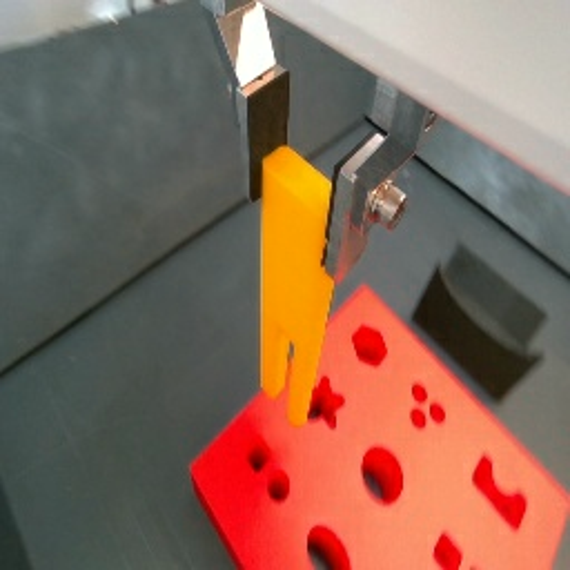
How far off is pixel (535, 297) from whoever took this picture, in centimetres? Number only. 47.5
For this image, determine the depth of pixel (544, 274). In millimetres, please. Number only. 500
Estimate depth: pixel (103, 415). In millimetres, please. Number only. 341
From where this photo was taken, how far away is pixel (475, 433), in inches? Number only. 12.5
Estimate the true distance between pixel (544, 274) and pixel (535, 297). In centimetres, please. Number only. 4.6
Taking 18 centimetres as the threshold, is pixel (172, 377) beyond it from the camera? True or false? True
